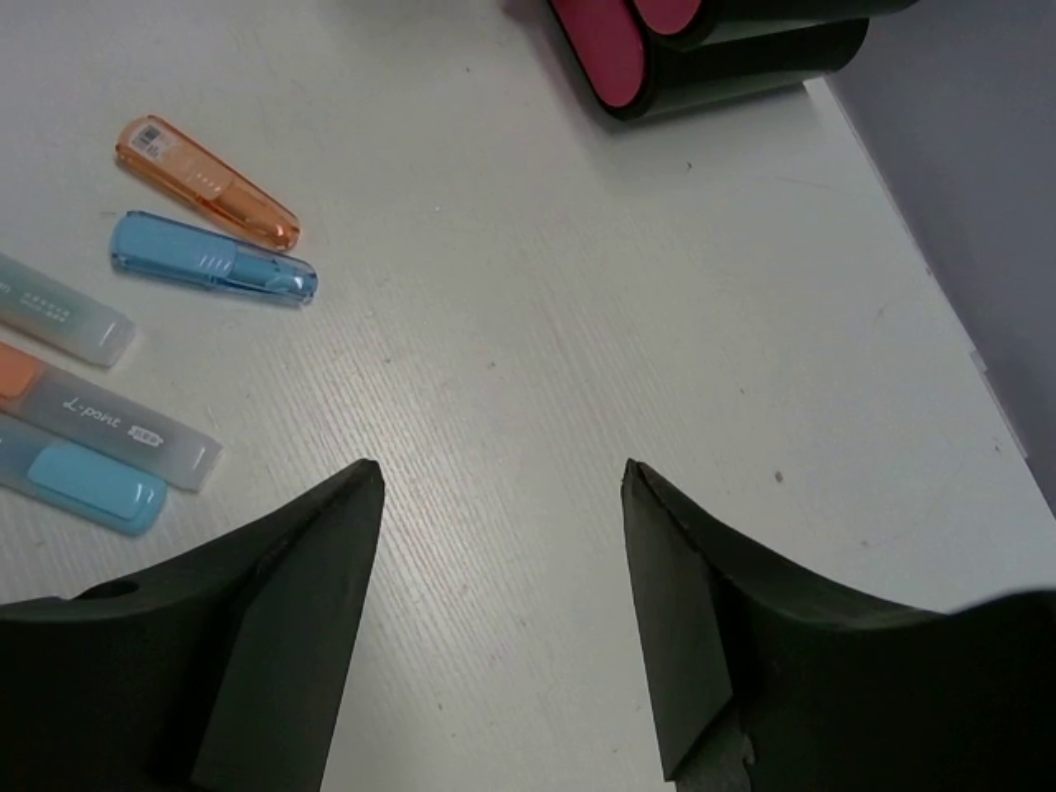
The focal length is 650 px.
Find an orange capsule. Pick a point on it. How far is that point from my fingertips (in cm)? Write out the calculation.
Where the fingertips would meet: at (500, 477), depth ≈ 14.9 cm
Orange capsule: at (155, 149), depth ≈ 28.8 cm
Forward = object depth - fingertip depth = 28.8 - 14.9 = 13.9 cm
Right of the fingertips ≈ -16.2 cm
Down from the fingertips ≈ -13.2 cm
Distance = √(forward² + right² + down²) = √(13.9² + (-16.2)² + (-13.2)²) = 25.1 cm
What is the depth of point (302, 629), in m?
0.100
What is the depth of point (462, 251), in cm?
34.7
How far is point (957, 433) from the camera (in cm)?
45.6
